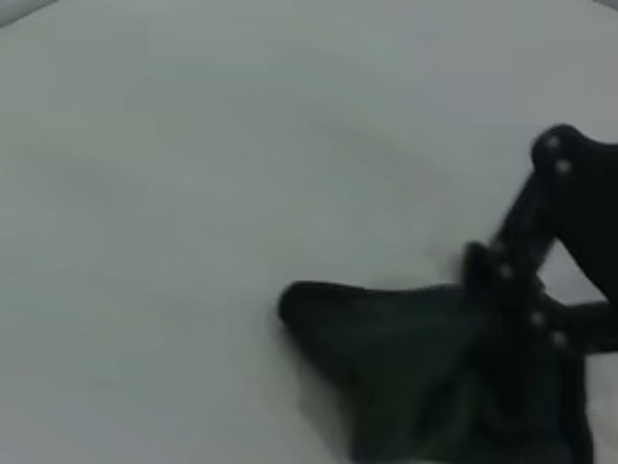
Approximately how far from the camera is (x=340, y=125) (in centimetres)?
67.6

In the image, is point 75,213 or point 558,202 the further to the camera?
point 75,213

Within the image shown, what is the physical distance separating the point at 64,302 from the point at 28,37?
0.647 ft

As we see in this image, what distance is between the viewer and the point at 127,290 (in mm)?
519

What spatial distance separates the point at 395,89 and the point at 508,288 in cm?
22.4

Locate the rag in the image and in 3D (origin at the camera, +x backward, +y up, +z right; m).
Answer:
(442, 388), at (-0.500, -0.055, 0.047)

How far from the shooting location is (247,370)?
0.505m

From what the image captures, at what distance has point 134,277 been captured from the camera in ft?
1.734

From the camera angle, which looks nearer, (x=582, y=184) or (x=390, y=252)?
(x=582, y=184)

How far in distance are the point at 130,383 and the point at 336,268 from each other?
12.7 cm

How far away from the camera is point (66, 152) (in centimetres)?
58.1

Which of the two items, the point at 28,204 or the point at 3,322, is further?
the point at 28,204

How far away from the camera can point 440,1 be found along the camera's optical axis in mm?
836

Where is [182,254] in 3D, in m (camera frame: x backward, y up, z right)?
(-0.549, -0.009, -0.050)

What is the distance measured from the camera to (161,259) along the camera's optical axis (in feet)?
1.778

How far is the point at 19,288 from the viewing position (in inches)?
19.67

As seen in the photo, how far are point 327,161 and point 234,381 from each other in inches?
6.84

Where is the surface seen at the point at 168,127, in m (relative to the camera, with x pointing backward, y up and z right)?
(-0.625, 0.048, -0.063)
